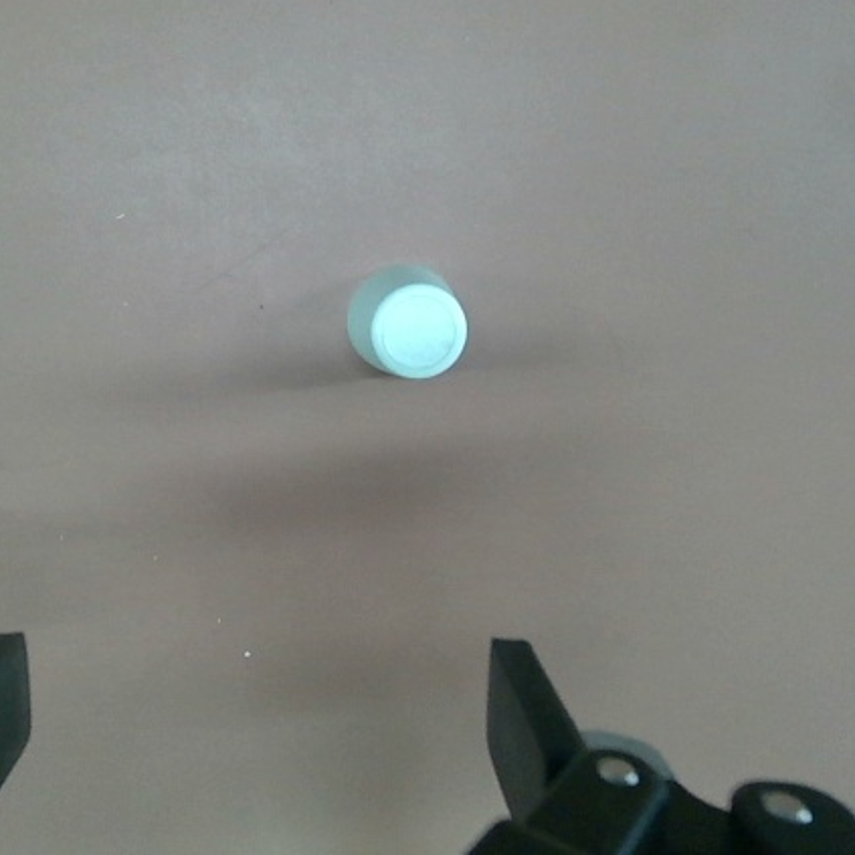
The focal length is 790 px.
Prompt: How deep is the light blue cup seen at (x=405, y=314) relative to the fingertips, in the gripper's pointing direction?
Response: 28.1 centimetres.

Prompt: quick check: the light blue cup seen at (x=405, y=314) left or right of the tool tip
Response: Right.

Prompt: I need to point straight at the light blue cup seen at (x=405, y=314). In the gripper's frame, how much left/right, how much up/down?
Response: Right: 6.2 centimetres / up: 6.0 centimetres.

